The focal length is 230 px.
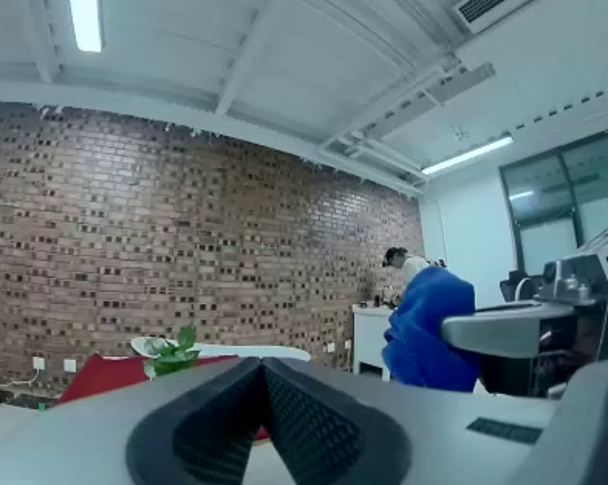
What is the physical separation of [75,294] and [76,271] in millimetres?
187

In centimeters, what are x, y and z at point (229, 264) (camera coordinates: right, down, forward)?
(-68.6, 21.3, 210.2)

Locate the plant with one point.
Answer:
(177, 349)

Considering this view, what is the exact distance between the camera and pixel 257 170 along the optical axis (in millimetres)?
2451

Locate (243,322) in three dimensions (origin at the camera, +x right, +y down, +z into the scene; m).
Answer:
(-0.552, 0.757, 2.092)

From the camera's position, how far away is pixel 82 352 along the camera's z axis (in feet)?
4.084

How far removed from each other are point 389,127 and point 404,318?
10.684 feet

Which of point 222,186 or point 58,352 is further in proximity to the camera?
point 222,186

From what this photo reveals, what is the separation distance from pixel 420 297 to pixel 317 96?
9.368ft

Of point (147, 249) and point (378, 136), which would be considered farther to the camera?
point (378, 136)

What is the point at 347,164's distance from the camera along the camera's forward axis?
10.738 ft

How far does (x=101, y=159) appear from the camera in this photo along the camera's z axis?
152.3 cm

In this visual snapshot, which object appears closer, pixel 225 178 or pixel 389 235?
pixel 225 178

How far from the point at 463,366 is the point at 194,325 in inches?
81.21

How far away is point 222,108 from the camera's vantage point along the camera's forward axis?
2.252 meters

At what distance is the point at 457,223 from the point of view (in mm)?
3799

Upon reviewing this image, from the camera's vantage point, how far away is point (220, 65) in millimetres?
1894

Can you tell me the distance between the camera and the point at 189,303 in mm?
1825
